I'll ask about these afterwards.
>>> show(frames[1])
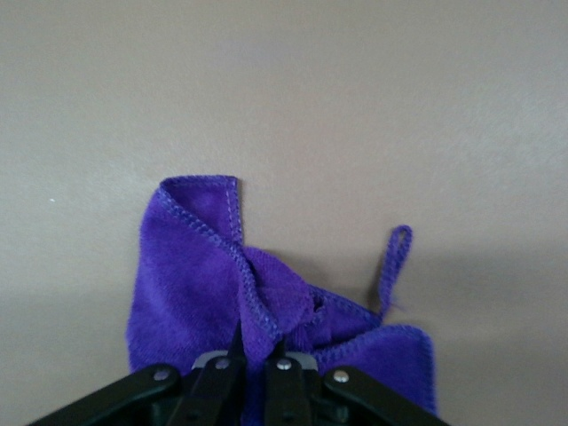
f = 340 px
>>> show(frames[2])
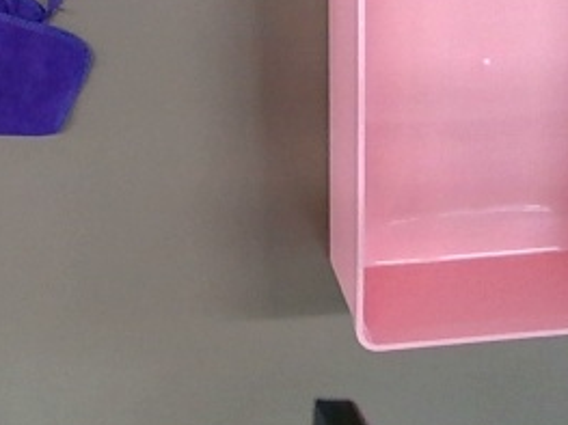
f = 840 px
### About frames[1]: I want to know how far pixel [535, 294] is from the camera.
around 170 mm

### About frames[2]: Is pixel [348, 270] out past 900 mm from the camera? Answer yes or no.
no

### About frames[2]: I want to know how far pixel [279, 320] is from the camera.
around 662 mm

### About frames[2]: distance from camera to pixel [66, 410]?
around 654 mm

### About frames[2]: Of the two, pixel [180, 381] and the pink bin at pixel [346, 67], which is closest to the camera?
the pink bin at pixel [346, 67]

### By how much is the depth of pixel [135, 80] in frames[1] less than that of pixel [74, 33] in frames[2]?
362 mm

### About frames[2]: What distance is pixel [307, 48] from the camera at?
around 587 mm

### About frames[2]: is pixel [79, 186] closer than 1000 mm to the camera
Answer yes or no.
yes

